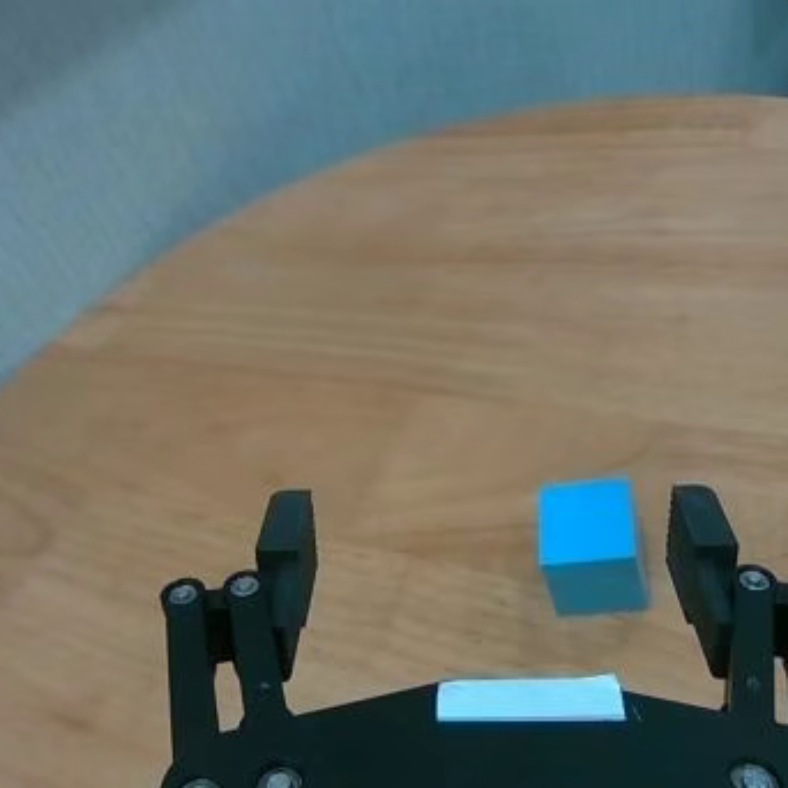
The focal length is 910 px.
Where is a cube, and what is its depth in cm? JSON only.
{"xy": [591, 551], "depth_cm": 27.7}
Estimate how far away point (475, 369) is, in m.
0.394
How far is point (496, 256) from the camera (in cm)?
44.8
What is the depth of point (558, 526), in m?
0.287
